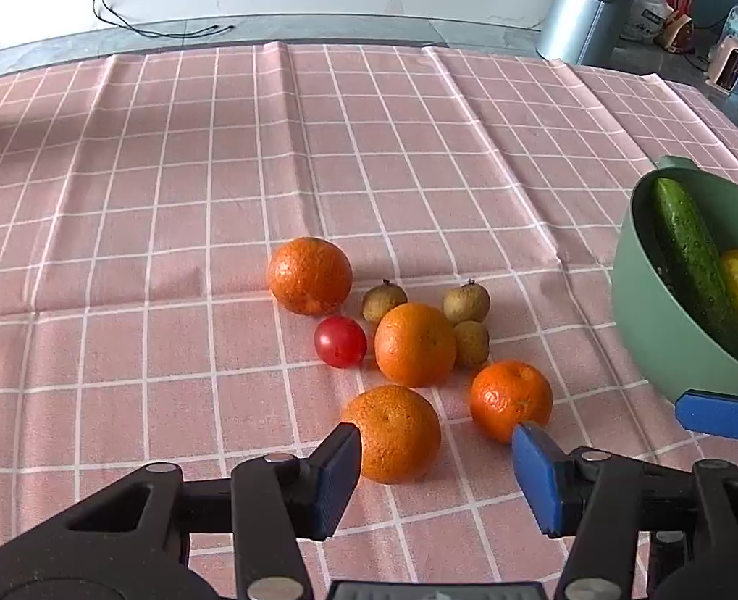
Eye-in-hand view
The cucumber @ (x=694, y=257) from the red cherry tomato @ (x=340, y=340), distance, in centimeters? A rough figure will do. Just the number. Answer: 23
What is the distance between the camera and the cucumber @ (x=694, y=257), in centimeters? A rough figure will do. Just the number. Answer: 30
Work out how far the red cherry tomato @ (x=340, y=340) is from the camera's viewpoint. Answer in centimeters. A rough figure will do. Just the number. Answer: 28
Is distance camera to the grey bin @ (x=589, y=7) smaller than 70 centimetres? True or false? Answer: false
